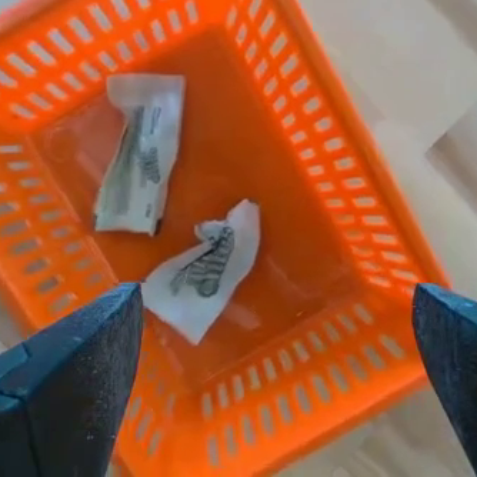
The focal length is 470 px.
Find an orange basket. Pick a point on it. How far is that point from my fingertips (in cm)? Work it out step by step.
Where the fingertips would meet: at (283, 301), depth ≈ 10.9 cm
Orange basket: at (304, 362), depth ≈ 17.3 cm
Forward = object depth − fingertip depth = 17.3 − 10.9 = 6.4 cm
Right of the fingertips ≈ 1.4 cm
Down from the fingertips ≈ 3.4 cm
Total distance = √(forward² + right² + down²) = √(6.4² + 1.4² + 3.4²) = 7.4 cm
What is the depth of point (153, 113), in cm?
18.0
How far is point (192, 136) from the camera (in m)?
0.184
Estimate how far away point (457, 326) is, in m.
0.087
